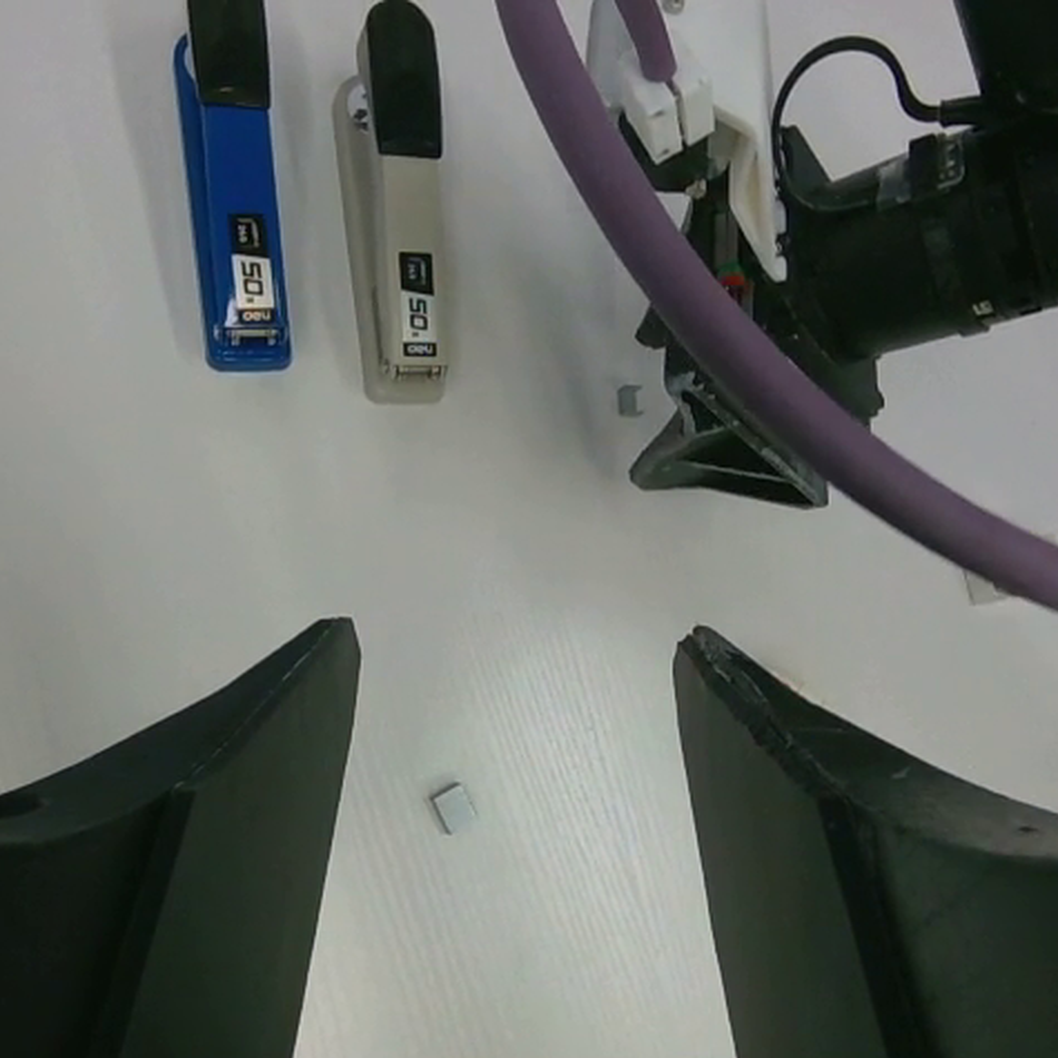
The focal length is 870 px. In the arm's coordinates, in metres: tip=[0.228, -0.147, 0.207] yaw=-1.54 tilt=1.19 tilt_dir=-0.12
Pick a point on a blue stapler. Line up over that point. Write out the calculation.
Blue stapler: pixel (219, 61)
Spot straight below the gripper: (342, 728)
Error right in the picture ~ -0.067 m
Error up in the picture ~ 0.226 m
Picture right, in the arm's axes = (cos(yaw), sin(yaw)) = (cos(-1.54), sin(-1.54)) = (0.031, -1.000)
Picture up, in the arm's axes = (-sin(yaw), cos(yaw)) = (1.000, 0.031)
Move = error right * picture right + error up * picture up = -0.067 * (0.031, -1.000) + 0.226 * (1.000, 0.031) = (0.224, 0.074) m
New position = tip + move = (0.228, -0.147) + (0.224, 0.074) = (0.452, -0.073) m
Distance to move = sqrt(0.224**2 + 0.074**2) = 0.236 m
Lined up before moving (within 0.02 m)? 0.236 >= 0.02, so no
